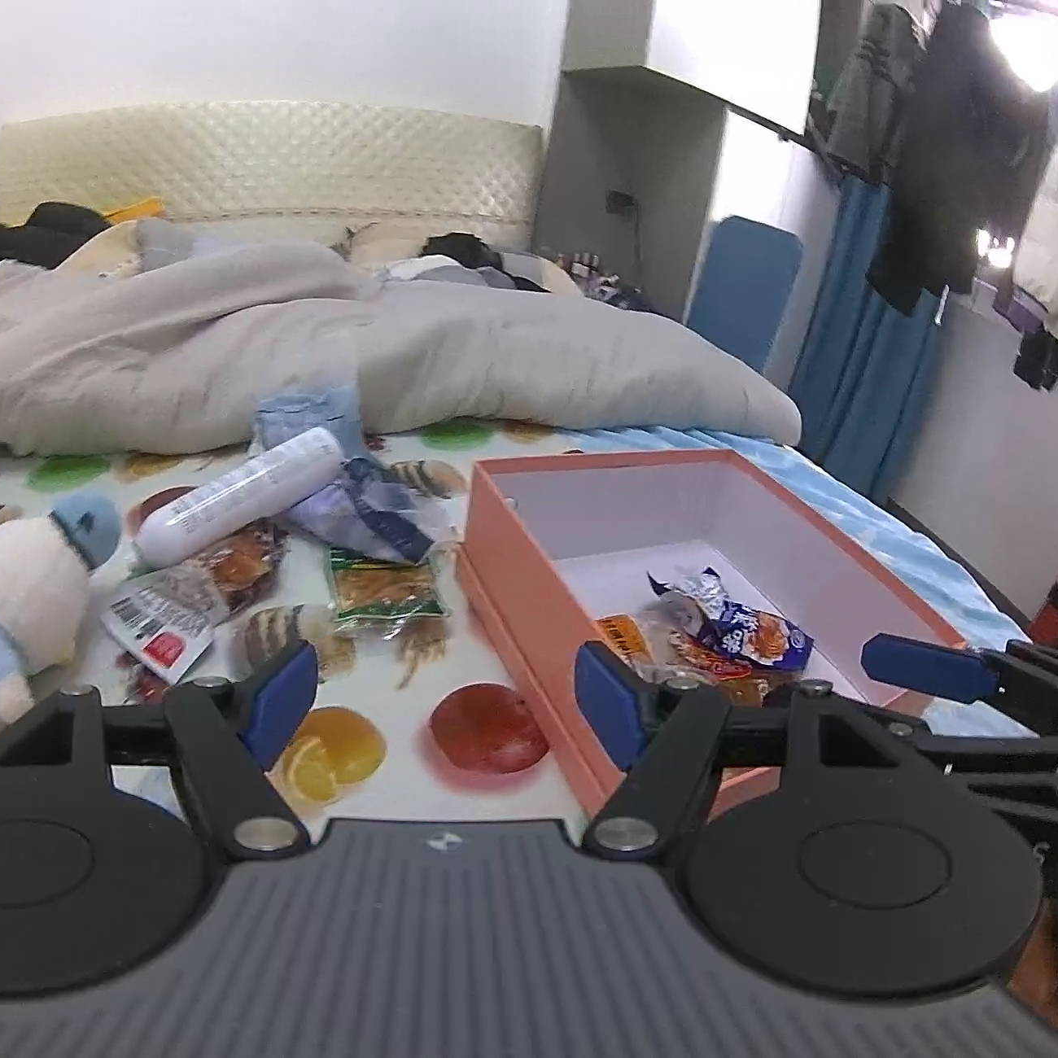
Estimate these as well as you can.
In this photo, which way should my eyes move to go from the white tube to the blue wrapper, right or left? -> right
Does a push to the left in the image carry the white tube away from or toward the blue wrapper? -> away from
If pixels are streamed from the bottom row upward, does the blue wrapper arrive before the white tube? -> yes
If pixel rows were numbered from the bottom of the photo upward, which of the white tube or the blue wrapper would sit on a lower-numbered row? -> the blue wrapper
